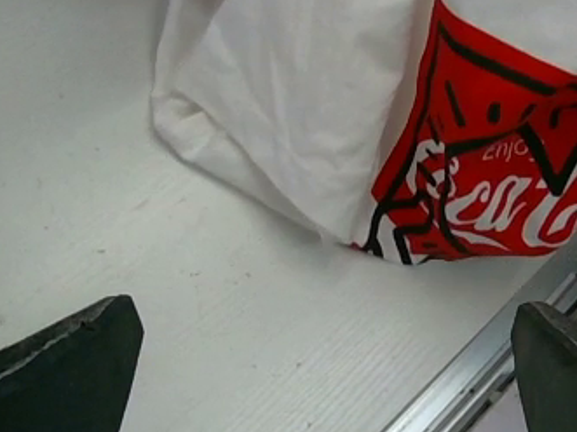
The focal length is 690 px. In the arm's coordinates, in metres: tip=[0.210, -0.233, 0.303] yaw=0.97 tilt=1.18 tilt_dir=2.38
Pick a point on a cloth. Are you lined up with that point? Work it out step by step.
Cloth: at (490, 20)
Where the gripper would land if lowered vertically: (168, 379)
Offset right in the picture: about 0.128 m
Offset up in the picture: about 0.172 m
Picture right, in the arm's axes = (cos(yaw), sin(yaw)) = (cos(0.97), sin(0.97)) = (0.565, 0.825)
Picture up, in the arm's axes = (-sin(yaw), cos(yaw)) = (-0.825, 0.565)
Move = offset right * picture right + offset up * picture up = 0.128 * (0.565, 0.825) + 0.172 * (-0.825, 0.565) = (-0.070, 0.203) m
Goal = tip + move = (0.210, -0.233) + (-0.070, 0.203) = (0.140, -0.030) m
Distance to move = sqrt((-0.070)^2 + 0.203^2) = 0.215 m
Lined up (within 0.02 m)? 0.215 >= 0.02, so no
